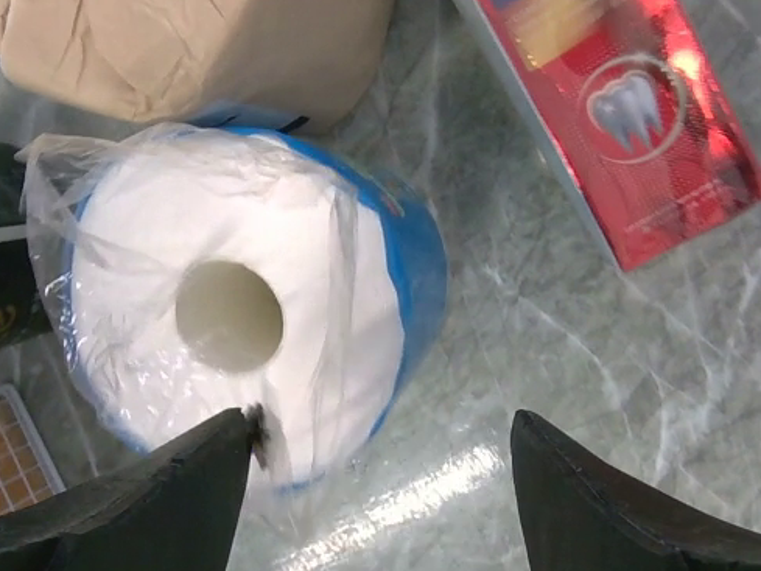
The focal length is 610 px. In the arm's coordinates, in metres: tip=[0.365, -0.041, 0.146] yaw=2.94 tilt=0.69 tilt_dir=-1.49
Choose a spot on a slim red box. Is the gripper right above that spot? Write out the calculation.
Slim red box: pixel (599, 58)
Spot straight below the gripper: (406, 390)
Offset right in the image ≈ 0.052 m
Offset up in the image ≈ 0.101 m
Image right, in the arm's axes = (cos(yaw), sin(yaw)) = (cos(2.94), sin(2.94)) = (-0.980, 0.200)
Image up, in the arm's axes = (-sin(yaw), cos(yaw)) = (-0.200, -0.980)
Move = offset right · image right + offset up · image up = 0.052 · (-0.980, 0.200) + 0.101 · (-0.200, -0.980) = (-0.071, -0.089) m
Goal = tip + move = (0.365, -0.041) + (-0.071, -0.089) = (0.294, -0.130) m
Length of the move = √((-0.071)² + (-0.089)²) = 0.114 m
Lined up (within 0.02 m)? 0.114 ≥ 0.02, so no
